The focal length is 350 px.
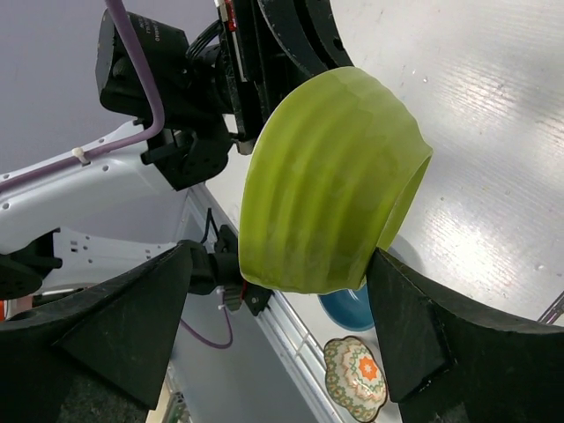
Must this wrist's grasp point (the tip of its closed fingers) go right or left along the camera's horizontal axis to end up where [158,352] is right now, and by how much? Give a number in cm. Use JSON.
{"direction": "left", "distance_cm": 3.7}

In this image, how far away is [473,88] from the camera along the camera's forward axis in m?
0.35

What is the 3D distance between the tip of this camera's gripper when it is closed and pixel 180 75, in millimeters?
174

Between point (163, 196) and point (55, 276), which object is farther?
point (163, 196)

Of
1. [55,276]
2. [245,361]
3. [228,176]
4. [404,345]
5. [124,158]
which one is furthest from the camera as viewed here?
[228,176]

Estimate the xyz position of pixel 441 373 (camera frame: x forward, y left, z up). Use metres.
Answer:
(0.073, -0.033, -0.035)

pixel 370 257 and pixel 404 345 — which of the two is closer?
pixel 404 345

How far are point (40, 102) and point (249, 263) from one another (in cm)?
65.6

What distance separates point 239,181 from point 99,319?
62.5 cm

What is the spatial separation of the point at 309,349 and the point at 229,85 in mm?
432

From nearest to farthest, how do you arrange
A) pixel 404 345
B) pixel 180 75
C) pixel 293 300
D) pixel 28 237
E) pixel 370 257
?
pixel 404 345 < pixel 370 257 < pixel 180 75 < pixel 28 237 < pixel 293 300

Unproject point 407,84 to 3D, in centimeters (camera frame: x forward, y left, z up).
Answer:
(40.5, -14.0, 14.8)

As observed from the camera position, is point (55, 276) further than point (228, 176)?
No

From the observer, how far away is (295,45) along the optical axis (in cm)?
18.9

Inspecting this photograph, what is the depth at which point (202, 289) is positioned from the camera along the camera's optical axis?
0.59 m

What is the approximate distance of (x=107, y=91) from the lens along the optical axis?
24.7cm

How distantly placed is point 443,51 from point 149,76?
305mm

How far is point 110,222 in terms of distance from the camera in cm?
80.6

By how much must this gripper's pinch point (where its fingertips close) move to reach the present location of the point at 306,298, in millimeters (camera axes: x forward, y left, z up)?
(388, -33, -118)

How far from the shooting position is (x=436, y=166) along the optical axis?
1.235 feet

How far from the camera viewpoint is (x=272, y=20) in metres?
0.18

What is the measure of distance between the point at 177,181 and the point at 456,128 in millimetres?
289

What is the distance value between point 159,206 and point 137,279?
806mm

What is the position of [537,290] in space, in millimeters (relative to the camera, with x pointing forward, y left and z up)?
(303, -220, -71)

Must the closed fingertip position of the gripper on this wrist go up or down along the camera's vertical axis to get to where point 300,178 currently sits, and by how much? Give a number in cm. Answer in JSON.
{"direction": "up", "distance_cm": 2.9}

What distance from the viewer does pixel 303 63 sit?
0.19m

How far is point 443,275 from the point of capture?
1.211 ft
